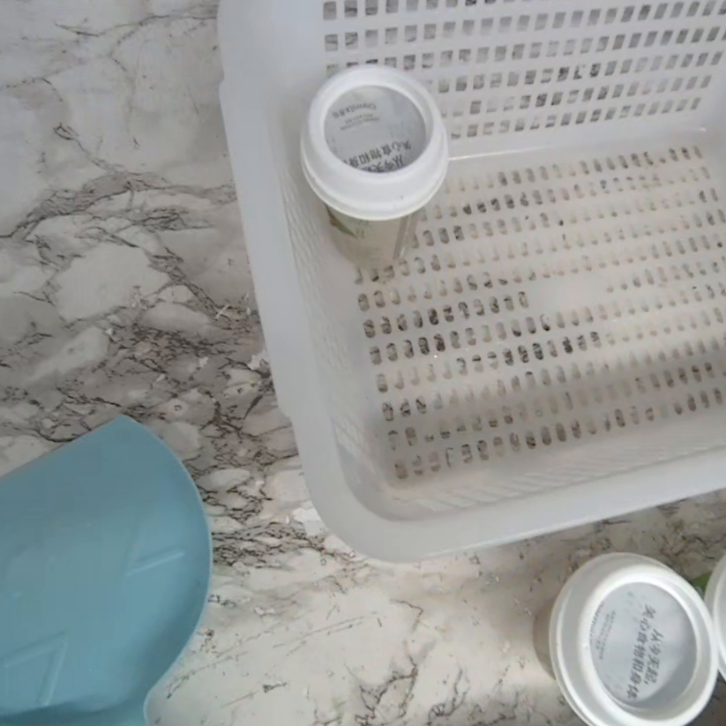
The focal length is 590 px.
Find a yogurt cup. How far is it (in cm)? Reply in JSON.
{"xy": [373, 140], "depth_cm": 28.0}
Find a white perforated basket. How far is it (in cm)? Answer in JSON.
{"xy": [703, 291], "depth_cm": 37.8}
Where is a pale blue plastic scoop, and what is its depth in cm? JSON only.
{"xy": [38, 596], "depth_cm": 28.4}
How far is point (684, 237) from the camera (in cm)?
38.5
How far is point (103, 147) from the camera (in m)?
0.35
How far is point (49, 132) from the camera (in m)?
0.34
